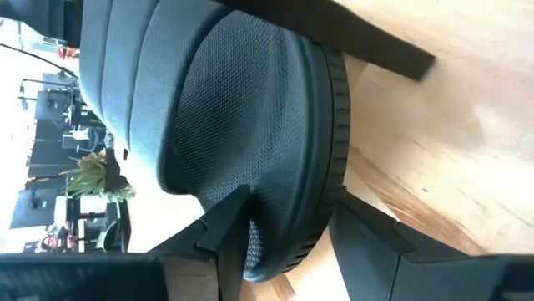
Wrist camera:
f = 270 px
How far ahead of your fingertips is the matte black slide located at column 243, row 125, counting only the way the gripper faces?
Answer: 6 millimetres
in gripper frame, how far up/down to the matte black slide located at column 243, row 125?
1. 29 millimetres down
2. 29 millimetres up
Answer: 2
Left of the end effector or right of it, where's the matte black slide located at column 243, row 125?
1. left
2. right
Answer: 1
